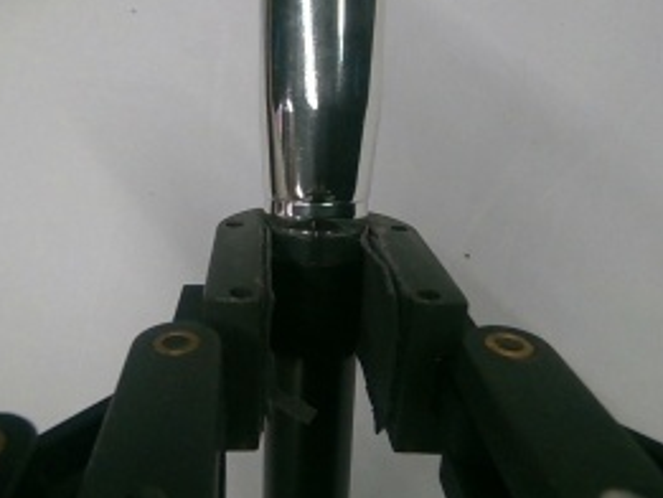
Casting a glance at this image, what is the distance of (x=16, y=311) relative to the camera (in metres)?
0.165

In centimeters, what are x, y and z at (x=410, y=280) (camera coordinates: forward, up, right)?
(7.4, -0.4, 1.0)

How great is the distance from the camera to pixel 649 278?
0.156 metres

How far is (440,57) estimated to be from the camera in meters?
0.186

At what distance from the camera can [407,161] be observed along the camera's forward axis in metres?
0.173

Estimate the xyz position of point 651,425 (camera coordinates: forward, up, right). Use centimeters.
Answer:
(14.3, -4.3, 7.7)

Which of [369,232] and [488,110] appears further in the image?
[488,110]

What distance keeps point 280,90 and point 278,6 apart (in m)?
0.011

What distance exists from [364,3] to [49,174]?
0.148 metres

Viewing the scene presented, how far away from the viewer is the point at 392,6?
19.5cm

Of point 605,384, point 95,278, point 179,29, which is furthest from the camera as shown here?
point 179,29

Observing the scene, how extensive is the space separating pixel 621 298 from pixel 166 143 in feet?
0.470

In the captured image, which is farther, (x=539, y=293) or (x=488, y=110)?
(x=488, y=110)

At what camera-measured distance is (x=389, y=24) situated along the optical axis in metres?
0.193

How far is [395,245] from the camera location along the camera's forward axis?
84 mm

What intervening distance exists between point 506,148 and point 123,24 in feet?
0.483

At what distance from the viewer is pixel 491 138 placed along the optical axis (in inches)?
6.85

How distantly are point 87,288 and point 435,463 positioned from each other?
0.113m

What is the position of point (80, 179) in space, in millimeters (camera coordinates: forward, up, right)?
(180, 24, -86)

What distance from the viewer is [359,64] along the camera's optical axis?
0.078 meters

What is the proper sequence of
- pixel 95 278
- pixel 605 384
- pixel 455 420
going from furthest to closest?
pixel 95 278, pixel 605 384, pixel 455 420
